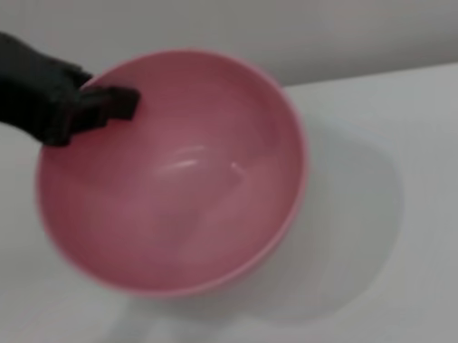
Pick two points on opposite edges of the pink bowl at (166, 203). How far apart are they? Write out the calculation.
Actual size ≈ 16.9 cm
Edges: (100, 278), (252, 68)
Size in the image = √((252 − 100)² + (278 − 68)²) = 259 px
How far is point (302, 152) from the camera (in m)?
0.350
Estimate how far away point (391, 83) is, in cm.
47.1
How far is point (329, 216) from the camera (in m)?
0.415
